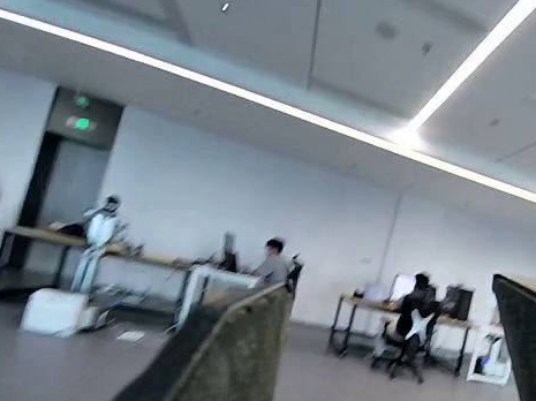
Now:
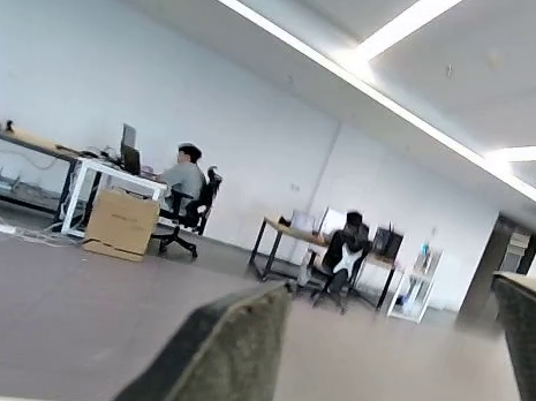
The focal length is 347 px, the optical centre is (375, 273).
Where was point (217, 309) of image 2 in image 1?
on the gripper
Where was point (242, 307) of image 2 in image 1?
on the gripper
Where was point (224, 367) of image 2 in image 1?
on the gripper
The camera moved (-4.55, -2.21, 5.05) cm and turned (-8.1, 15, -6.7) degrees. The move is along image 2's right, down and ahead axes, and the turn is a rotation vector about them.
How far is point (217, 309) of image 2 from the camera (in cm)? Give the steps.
Same point in image 1: it moves with the camera, so can't triangulate
Depth by eye ≈ 6.9 cm
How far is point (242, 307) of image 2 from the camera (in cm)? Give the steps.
Same point in image 1: it moves with the camera, so can't triangulate
Depth by eye ≈ 7.2 cm
